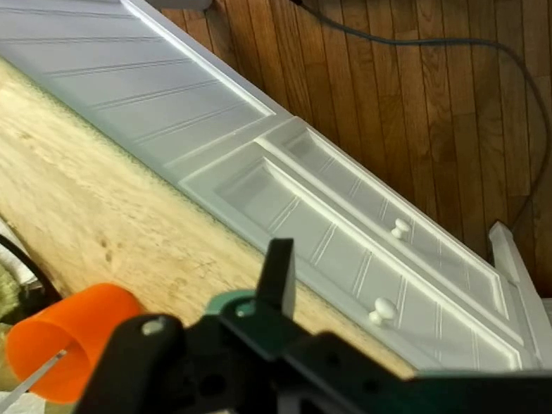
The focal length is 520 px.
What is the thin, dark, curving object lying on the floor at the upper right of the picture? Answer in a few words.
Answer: A black cable
Guess how far the point at x=369, y=50 is from the lens. Reply in plain English.
Answer: The depth is 46 inches.
Please give distance of the point at x=339, y=2 from the metal utensil at x=14, y=395. Reply in plain English.
Answer: They're about 40 inches apart.
how far away is the metal utensil at x=14, y=395 from the camera in this shot
Reply in plain English.
Answer: About 17 inches from the camera.
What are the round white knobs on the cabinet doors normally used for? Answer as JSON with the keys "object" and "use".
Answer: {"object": "cabinet knob", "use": "pulling a cabinet door open or closed"}
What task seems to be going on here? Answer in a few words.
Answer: Handling items on a counter
